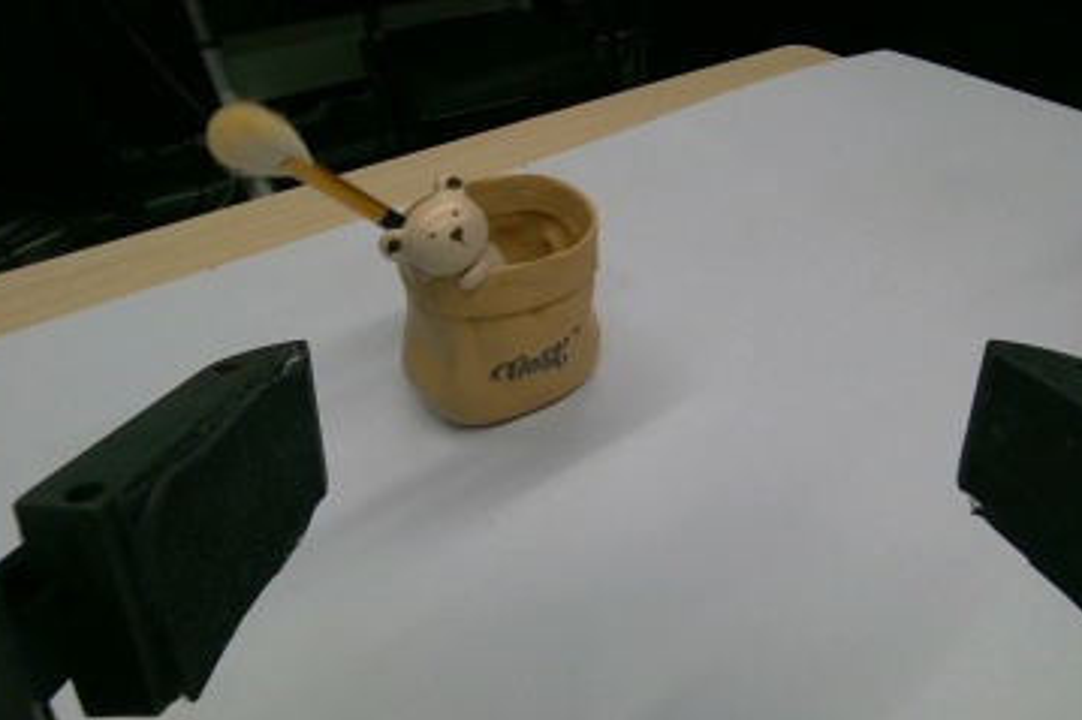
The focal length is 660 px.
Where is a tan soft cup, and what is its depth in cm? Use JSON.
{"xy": [501, 341], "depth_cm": 24.2}
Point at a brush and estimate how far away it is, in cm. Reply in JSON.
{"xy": [257, 146], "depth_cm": 19.4}
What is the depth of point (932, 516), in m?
0.244
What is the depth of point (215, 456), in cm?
6.8
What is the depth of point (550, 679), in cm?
20.1
